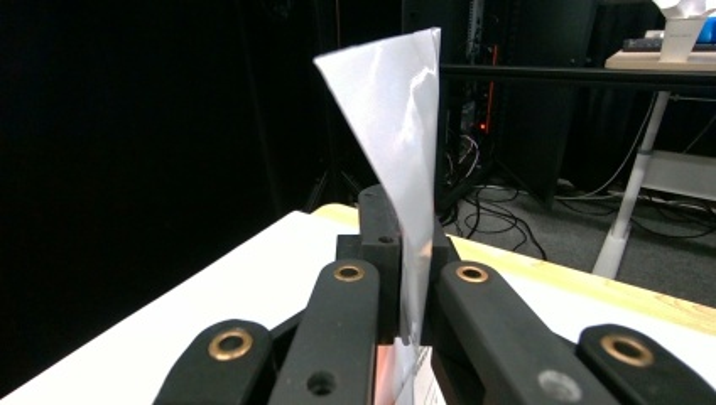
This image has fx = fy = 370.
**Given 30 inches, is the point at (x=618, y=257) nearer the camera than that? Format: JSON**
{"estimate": false}

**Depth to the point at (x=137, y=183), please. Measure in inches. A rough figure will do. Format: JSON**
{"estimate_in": 40}

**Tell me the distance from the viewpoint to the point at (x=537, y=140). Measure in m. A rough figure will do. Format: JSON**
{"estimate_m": 1.54}

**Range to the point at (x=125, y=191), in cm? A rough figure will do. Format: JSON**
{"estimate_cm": 99}

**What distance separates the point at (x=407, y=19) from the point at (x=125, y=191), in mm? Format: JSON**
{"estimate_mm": 1037}

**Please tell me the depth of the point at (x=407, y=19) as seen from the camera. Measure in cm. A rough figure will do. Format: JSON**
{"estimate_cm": 126}

